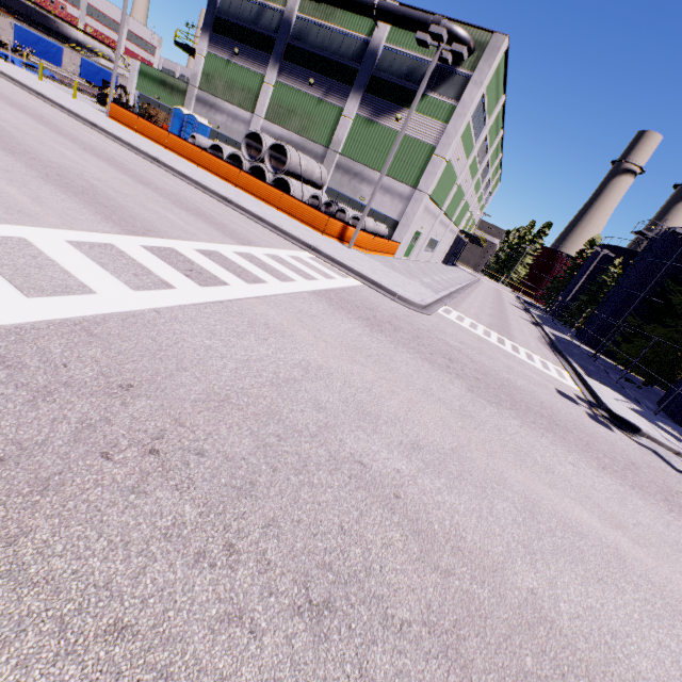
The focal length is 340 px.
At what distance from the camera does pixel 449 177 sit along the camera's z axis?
93.1 ft

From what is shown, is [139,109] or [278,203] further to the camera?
[139,109]

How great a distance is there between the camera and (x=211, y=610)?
229 centimetres

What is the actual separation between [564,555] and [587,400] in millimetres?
10592

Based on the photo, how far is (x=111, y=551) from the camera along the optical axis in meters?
2.33

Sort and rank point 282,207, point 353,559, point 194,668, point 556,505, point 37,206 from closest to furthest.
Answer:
1. point 194,668
2. point 353,559
3. point 556,505
4. point 37,206
5. point 282,207

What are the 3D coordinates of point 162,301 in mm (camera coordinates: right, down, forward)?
(-2926, -655, 5590)

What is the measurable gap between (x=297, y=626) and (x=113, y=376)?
3.01m

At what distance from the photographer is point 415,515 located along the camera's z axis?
3.86 m

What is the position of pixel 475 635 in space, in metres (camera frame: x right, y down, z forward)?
(1.16, 2.53, 2.93)

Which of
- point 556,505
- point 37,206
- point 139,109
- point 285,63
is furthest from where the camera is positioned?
point 139,109

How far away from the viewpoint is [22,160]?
8742 millimetres

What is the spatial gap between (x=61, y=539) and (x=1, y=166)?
31.3 ft

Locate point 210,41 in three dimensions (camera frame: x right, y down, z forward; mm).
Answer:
(-11466, -26349, 29953)

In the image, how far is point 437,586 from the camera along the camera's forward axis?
319cm

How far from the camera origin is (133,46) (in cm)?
7488

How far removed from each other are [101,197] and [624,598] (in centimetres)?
1278

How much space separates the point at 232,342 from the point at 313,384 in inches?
56.8

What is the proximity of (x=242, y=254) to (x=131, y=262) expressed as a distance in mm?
3918

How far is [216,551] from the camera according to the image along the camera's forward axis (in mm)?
2621

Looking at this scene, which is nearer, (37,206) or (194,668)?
(194,668)

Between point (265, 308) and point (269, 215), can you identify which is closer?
point (265, 308)

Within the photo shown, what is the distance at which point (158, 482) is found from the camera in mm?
2898
